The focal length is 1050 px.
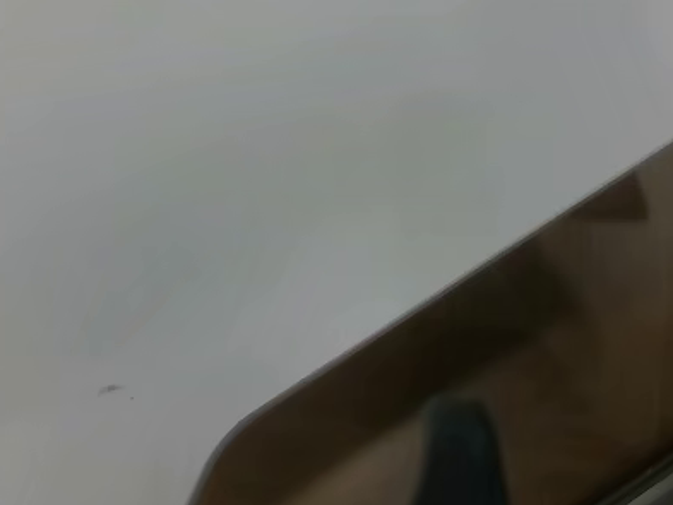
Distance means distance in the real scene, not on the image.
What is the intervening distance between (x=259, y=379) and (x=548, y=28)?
6.93 inches

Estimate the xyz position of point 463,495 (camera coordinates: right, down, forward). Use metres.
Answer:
(0.012, 0.023, 0.101)

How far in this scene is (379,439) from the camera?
3.918 feet

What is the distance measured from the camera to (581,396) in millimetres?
1244

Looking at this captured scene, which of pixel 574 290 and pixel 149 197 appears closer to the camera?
pixel 149 197

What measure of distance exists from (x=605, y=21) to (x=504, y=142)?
67mm

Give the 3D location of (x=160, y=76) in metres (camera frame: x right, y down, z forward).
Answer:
(-0.066, -0.066, 0.393)

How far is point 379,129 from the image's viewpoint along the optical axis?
1.276 feet

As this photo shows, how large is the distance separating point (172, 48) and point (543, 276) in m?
0.949

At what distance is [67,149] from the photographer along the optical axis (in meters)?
0.382

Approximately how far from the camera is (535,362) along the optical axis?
1.254m

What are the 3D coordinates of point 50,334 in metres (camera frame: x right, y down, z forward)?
(-0.098, 0.028, 0.361)

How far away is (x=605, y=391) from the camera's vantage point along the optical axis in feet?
4.090

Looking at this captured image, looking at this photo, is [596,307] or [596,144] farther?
[596,307]

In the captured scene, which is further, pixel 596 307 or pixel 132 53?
pixel 596 307

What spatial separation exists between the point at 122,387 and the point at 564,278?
99.5 centimetres

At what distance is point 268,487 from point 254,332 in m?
0.839

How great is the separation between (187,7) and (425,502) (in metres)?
0.331

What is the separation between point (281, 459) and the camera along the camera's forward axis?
117.6 centimetres

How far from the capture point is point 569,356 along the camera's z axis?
1258 mm

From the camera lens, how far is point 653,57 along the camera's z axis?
40.2 centimetres
